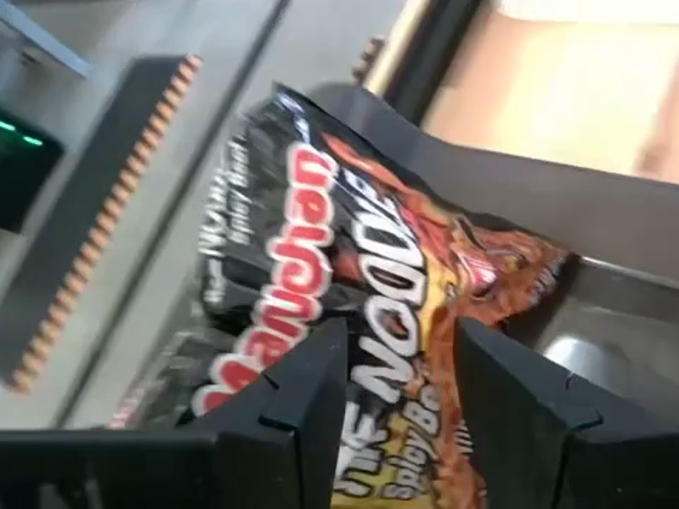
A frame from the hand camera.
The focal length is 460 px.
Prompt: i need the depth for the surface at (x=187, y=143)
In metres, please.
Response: Approximately 1.83 metres.

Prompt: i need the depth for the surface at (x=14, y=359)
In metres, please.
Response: Approximately 1.91 metres.

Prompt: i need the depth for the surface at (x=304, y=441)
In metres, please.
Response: Approximately 0.06 metres.

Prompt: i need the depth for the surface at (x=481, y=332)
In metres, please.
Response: Approximately 0.09 metres.

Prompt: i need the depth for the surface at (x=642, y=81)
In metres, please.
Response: Approximately 0.18 metres.

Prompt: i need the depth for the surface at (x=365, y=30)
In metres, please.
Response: Approximately 1.57 metres.

